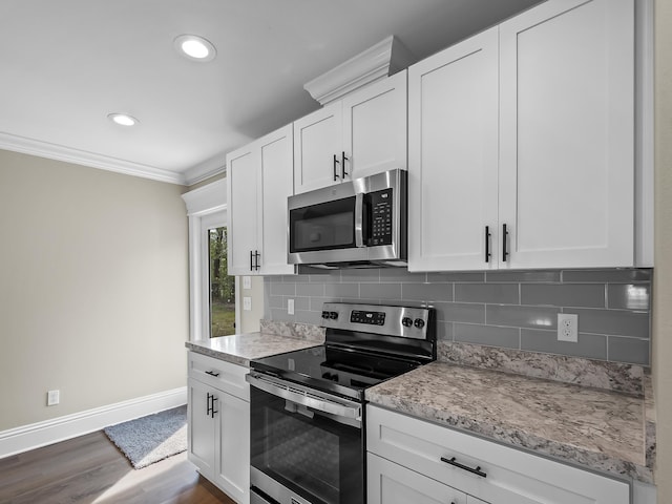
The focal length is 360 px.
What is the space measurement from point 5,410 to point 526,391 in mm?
3664

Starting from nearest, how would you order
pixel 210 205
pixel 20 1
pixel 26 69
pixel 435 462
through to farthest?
pixel 435 462
pixel 20 1
pixel 26 69
pixel 210 205

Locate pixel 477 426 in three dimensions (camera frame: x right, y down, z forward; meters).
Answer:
(0.42, 0.52, 1.08)

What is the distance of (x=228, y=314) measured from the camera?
12.0 feet

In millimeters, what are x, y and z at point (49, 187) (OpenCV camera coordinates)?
(-2445, -552, 3090)

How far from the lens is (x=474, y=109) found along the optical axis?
4.65 ft

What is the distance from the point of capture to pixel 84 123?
2.63 meters

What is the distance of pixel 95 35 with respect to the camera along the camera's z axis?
5.50 feet

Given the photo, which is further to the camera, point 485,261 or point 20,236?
point 20,236

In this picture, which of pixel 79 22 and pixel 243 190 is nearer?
pixel 79 22

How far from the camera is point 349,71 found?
1.89m

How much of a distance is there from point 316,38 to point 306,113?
80 centimetres

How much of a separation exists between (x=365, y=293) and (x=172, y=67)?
1650mm

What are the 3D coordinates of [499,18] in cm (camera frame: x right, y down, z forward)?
(72, -103, 160)

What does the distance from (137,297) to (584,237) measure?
373cm

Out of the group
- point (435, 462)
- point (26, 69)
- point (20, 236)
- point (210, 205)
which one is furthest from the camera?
point (210, 205)

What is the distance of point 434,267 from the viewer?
1.53m

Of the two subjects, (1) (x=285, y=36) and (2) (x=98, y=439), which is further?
(2) (x=98, y=439)

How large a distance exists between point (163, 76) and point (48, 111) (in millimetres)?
1064

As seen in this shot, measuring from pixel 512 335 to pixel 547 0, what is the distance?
4.27 ft

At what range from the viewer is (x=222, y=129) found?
9.11ft

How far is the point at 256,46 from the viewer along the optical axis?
1780 millimetres

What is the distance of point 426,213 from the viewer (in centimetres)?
156
